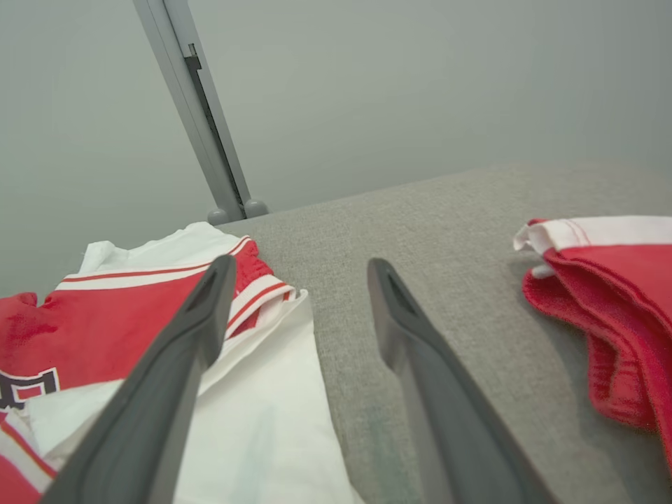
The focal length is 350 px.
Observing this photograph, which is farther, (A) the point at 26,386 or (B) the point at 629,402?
(A) the point at 26,386

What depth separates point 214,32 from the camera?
1.555 feet

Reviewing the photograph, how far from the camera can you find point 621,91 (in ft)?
1.973

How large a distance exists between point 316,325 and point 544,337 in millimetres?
113

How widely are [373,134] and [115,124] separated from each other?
420mm

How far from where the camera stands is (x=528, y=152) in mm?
639

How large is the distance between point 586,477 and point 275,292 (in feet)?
0.517

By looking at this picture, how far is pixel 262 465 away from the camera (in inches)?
5.35

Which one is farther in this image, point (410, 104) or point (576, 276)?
point (410, 104)

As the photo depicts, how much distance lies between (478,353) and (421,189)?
0.192m

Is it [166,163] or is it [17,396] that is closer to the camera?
[17,396]

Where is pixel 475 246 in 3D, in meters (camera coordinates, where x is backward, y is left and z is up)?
(-0.236, -0.092, 0.004)

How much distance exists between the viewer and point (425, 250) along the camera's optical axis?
0.238 meters

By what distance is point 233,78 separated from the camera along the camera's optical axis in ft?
1.677

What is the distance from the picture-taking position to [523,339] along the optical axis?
173 mm

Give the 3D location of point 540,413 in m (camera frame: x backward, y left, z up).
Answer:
(-0.145, -0.082, -0.065)

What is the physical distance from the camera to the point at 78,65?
0.459m

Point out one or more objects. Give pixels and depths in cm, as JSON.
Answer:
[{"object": "vertical post", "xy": [202, 119], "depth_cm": 53.2}, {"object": "white sleeve", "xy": [273, 407], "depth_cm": 15.6}]
